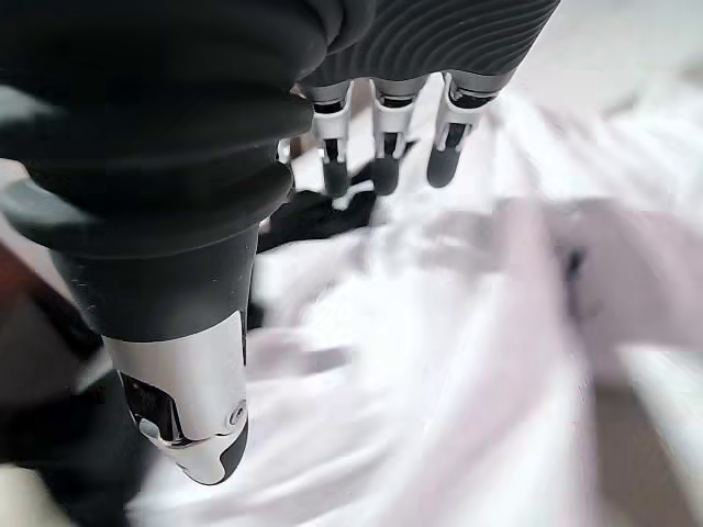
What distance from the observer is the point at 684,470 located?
12.6 cm

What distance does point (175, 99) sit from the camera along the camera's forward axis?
0.043 meters

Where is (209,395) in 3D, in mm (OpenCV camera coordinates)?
(-31, 29, 83)

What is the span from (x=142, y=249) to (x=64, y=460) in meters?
0.175

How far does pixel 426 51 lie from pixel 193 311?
78 millimetres

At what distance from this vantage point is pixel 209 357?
0.254 ft

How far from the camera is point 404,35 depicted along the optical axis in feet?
0.254

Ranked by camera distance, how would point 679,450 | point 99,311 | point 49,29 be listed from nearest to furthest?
point 49,29, point 99,311, point 679,450

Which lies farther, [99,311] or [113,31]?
[99,311]

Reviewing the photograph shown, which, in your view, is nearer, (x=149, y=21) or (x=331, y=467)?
(x=149, y=21)

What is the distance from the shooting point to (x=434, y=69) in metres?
0.090

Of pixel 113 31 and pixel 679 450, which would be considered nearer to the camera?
pixel 113 31

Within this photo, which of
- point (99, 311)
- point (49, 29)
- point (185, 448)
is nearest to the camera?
point (49, 29)

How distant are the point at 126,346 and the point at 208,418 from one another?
2.9 centimetres

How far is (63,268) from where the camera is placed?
58mm

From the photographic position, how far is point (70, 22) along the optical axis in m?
0.037

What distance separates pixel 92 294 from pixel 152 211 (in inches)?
0.87

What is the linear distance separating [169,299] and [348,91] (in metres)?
0.107

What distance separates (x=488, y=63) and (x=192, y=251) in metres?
0.084

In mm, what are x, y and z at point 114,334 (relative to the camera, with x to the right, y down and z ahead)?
(-43, 11, 67)

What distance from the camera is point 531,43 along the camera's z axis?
8.9cm

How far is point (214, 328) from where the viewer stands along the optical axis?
74 millimetres

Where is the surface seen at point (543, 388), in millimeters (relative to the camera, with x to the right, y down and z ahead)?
(85, 46, 145)
